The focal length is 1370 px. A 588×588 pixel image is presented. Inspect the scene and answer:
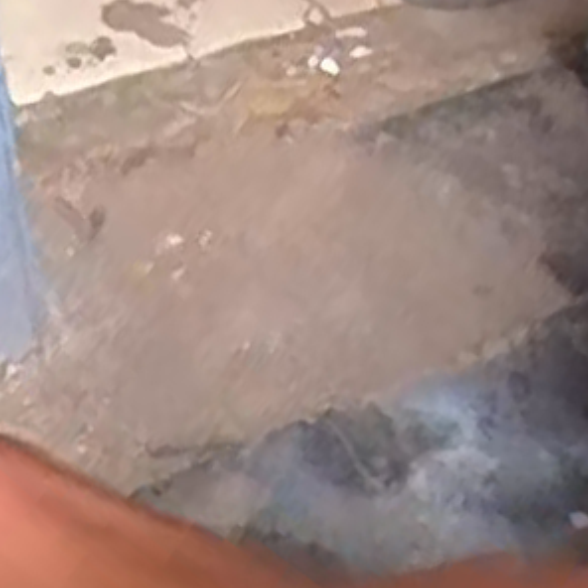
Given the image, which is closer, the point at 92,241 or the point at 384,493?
the point at 384,493

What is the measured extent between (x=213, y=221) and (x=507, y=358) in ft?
0.903

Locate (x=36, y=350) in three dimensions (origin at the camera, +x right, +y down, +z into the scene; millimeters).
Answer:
(-179, 39, 954)

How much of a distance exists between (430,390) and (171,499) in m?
0.192

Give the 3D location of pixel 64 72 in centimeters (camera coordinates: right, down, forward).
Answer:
(-21.8, -21.0, 129.6)

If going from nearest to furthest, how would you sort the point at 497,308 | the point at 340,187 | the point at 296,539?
the point at 296,539, the point at 497,308, the point at 340,187

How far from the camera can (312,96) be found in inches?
48.99

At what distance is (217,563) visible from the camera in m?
0.179

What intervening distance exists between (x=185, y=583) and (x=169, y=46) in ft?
3.931

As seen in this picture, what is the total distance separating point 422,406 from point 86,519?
0.755 metres

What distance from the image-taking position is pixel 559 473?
2.812ft

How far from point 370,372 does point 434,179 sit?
0.806ft

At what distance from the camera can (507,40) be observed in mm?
1305

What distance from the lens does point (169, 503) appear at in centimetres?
85.4

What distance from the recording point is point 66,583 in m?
0.163

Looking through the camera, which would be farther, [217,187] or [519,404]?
[217,187]

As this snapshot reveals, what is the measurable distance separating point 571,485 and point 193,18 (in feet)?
2.338

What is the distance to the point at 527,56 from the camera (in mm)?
1271

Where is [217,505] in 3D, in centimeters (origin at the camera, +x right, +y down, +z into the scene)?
(-4.7, 13.0, 84.8)

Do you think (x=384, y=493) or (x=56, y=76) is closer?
(x=384, y=493)

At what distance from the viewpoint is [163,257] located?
3.499 ft

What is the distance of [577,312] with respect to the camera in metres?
1.012

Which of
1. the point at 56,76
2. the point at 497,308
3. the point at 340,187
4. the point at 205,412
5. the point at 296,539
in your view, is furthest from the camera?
the point at 56,76
